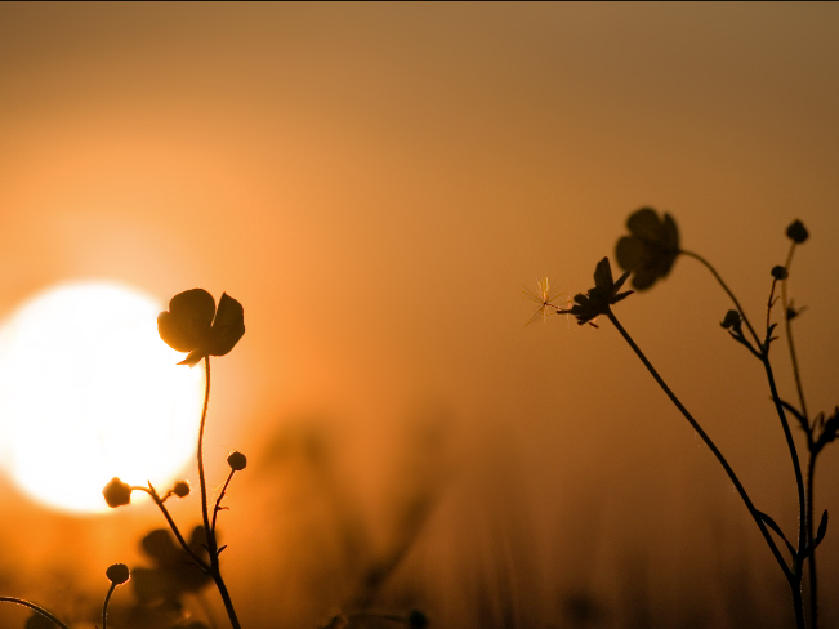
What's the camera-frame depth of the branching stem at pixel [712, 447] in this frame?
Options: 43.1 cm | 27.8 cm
27.8 cm
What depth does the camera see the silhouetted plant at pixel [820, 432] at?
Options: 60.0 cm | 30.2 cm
30.2 cm
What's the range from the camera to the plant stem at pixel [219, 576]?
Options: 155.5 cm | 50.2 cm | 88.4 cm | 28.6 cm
28.6 cm
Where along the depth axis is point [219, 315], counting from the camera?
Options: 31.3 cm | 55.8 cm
31.3 cm
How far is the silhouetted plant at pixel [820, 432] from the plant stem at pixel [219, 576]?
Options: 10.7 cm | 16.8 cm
16.8 cm
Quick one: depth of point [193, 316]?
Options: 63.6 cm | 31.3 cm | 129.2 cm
31.3 cm
